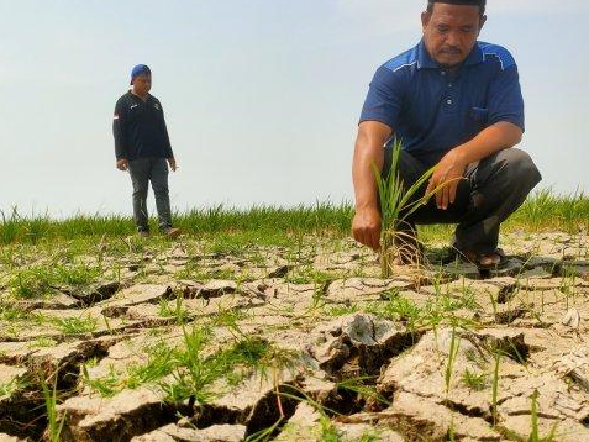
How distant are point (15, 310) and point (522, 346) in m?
1.63

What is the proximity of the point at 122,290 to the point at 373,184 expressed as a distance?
1.05 m

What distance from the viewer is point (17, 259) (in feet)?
14.6

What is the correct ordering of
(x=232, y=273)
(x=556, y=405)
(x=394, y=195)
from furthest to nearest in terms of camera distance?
(x=232, y=273)
(x=394, y=195)
(x=556, y=405)

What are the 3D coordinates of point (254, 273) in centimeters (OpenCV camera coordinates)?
(-17, 23, 326)

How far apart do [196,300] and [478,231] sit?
1.42 m

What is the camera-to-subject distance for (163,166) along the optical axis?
6759mm

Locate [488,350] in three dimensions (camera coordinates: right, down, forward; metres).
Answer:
(0.43, 0.29, 1.68)

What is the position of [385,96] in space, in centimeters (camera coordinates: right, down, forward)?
(39, -53, 323)

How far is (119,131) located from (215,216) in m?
1.15

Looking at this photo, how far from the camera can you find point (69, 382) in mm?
1718

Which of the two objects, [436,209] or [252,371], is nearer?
[252,371]

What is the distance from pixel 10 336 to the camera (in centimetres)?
211

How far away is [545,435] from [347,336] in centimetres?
53

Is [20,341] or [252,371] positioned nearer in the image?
[252,371]

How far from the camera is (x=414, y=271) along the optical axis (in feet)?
8.86

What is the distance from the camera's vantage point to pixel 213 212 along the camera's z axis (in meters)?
7.02

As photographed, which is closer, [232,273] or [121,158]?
[232,273]

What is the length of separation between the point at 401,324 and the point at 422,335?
4.4 inches

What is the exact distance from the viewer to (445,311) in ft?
6.85

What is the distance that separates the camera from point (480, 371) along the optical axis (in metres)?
1.56

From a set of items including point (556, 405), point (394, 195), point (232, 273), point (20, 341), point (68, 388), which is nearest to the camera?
point (556, 405)

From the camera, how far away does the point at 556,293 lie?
8.29ft
